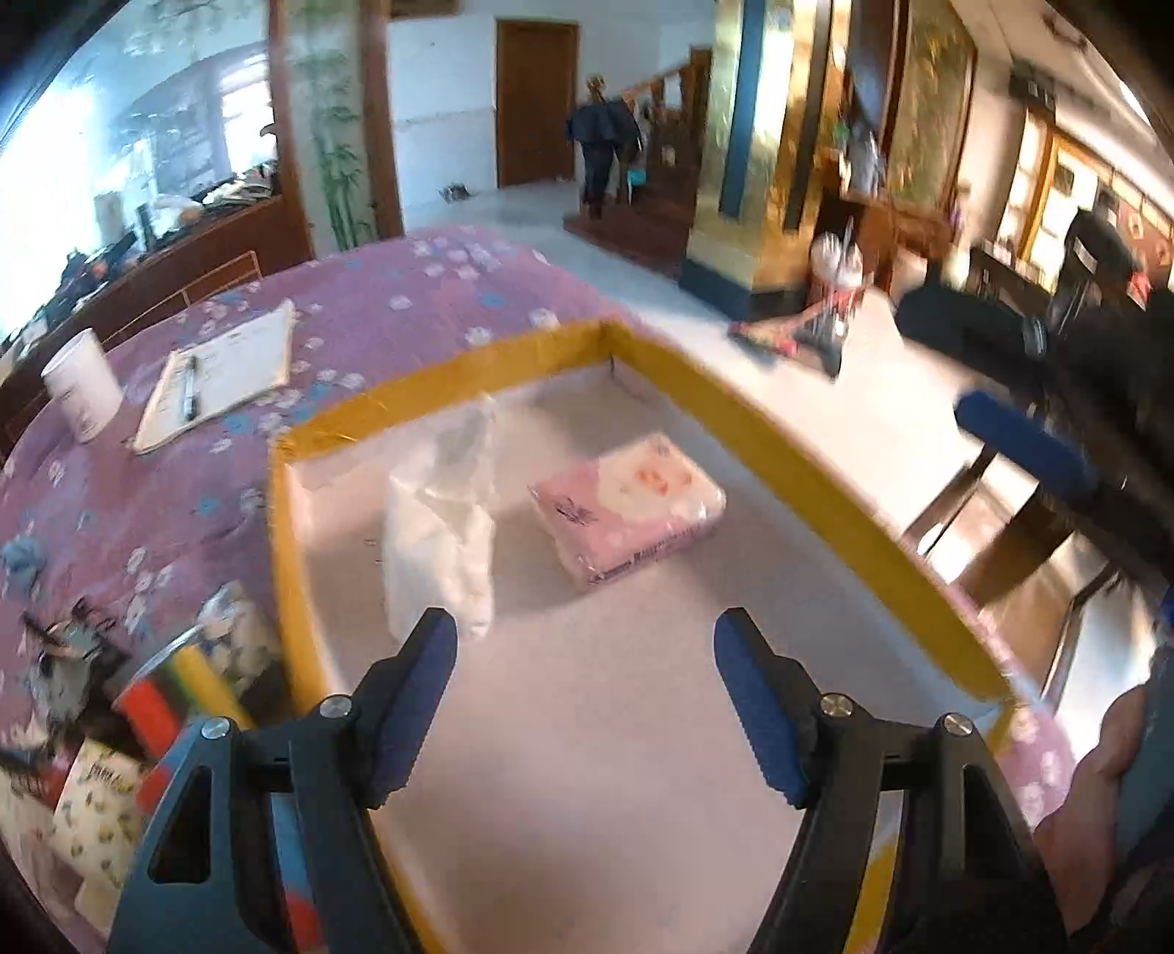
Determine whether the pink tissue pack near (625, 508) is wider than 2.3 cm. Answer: Yes
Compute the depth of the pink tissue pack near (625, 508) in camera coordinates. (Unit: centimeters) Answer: 19.6 cm
